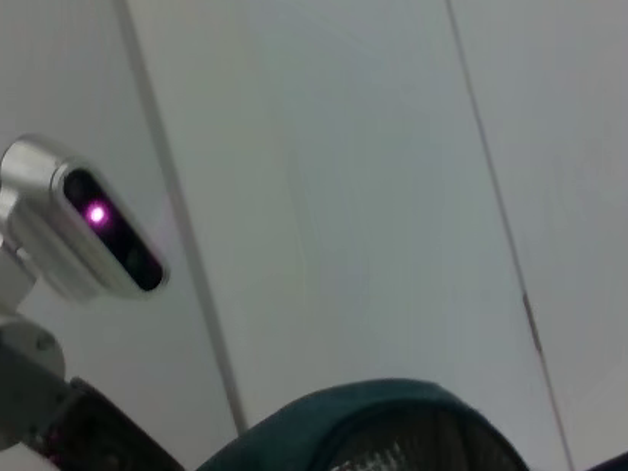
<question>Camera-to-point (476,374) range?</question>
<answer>718 millimeters.</answer>
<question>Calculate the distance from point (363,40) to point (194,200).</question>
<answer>549 millimeters.</answer>
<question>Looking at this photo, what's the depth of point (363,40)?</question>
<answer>726 millimeters.</answer>
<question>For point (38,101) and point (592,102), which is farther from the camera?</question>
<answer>Point (38,101).</answer>
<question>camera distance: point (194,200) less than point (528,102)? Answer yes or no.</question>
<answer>No.</answer>
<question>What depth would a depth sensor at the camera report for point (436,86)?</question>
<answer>656 millimeters.</answer>
